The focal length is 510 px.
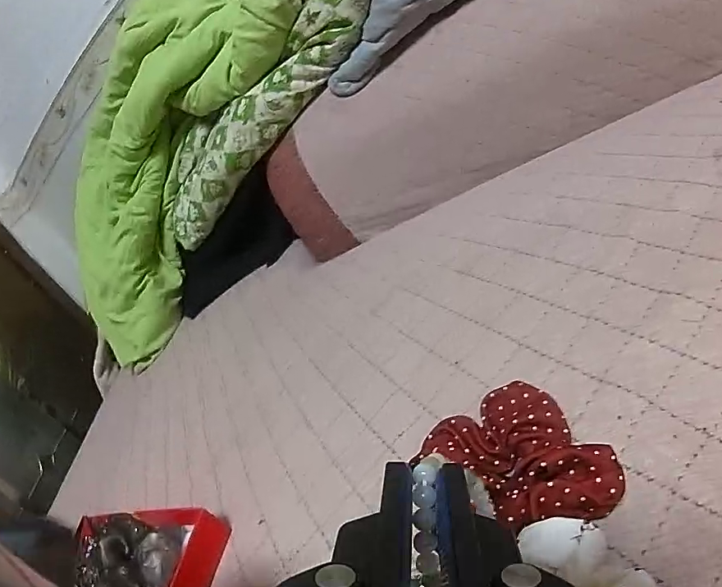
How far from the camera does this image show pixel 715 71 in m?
0.39

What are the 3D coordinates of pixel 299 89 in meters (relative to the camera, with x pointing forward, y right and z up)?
(0.599, -0.081, 0.258)

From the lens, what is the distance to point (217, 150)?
669 mm

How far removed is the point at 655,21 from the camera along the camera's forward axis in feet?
1.30

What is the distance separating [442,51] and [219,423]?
46.2 centimetres

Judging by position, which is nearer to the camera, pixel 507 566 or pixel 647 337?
pixel 507 566

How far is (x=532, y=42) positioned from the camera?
46.2cm

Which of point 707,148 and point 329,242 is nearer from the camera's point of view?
point 707,148

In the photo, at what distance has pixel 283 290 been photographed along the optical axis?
0.68 metres

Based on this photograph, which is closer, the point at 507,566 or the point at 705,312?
the point at 507,566

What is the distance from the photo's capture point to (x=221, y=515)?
14.31 inches

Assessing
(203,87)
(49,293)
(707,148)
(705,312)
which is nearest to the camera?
(705,312)

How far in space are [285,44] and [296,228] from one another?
9.96 inches

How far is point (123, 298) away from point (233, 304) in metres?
0.22

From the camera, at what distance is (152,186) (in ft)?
2.51

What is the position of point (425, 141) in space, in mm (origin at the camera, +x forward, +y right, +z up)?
(554, 70, 174)

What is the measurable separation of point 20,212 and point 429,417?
4.435 ft

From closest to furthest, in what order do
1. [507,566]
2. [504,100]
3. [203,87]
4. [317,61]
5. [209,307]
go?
[507,566]
[504,100]
[317,61]
[203,87]
[209,307]

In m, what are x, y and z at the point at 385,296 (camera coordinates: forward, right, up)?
(0.462, 0.022, -0.003)

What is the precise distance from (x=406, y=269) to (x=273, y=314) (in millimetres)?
216

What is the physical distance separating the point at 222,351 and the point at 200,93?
36.7 centimetres

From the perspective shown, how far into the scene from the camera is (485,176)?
55.0cm

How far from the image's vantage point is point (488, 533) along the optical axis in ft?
0.28
